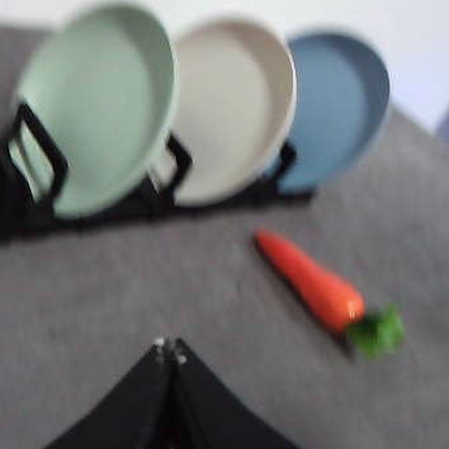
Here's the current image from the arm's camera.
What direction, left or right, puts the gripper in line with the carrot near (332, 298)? right
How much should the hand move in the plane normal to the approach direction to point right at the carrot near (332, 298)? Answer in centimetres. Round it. right by 15; down by 17
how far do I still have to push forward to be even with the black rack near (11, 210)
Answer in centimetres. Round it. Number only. 35
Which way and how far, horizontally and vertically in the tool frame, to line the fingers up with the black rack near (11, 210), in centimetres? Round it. left by 13; down by 7
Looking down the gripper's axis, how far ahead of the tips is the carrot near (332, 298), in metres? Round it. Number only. 0.38
